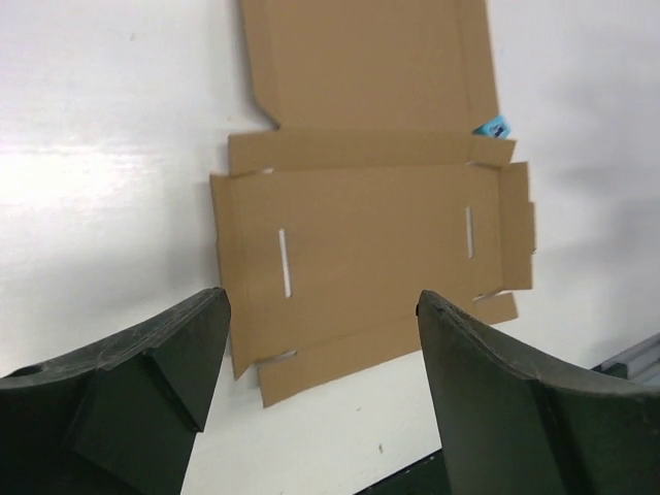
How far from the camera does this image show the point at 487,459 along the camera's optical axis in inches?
3.34

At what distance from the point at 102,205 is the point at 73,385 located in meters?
0.197

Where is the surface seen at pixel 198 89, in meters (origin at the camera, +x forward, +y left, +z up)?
(0.257, 0.087, 0.104)

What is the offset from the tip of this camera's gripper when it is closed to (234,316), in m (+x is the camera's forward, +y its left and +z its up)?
(0.121, 0.062, -0.027)

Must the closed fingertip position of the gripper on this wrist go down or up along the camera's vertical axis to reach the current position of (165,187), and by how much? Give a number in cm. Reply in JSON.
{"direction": "up", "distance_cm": 5.6}

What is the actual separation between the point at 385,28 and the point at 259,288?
234 millimetres

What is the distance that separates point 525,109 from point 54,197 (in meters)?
0.432

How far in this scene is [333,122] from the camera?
309mm

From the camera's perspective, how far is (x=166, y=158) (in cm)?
24.9

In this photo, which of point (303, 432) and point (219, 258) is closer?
point (219, 258)

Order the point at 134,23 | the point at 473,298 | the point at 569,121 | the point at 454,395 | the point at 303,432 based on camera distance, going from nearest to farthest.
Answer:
the point at 454,395 → the point at 134,23 → the point at 303,432 → the point at 473,298 → the point at 569,121

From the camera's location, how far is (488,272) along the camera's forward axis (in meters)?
0.407

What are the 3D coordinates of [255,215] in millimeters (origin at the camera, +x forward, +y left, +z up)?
(280, 55, 25)

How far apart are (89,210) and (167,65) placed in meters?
0.100

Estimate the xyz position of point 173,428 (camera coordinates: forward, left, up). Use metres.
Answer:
(0.106, 0.042, -0.047)

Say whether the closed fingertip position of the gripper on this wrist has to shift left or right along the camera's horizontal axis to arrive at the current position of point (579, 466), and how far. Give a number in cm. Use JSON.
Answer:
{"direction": "right", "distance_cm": 4.1}

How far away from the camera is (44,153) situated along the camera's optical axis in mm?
217

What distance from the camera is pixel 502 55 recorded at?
40.6 cm

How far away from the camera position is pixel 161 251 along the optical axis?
25.0 centimetres

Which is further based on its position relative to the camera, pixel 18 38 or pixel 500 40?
pixel 500 40

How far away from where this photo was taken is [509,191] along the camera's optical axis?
40.6cm

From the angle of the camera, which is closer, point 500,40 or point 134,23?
point 134,23

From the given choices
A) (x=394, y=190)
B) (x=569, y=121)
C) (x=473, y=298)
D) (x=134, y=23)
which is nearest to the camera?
(x=134, y=23)

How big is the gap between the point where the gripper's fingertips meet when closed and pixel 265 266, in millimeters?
143

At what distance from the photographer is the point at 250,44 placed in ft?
0.894

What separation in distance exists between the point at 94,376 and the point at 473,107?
396 mm

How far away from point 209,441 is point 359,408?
4.80 inches
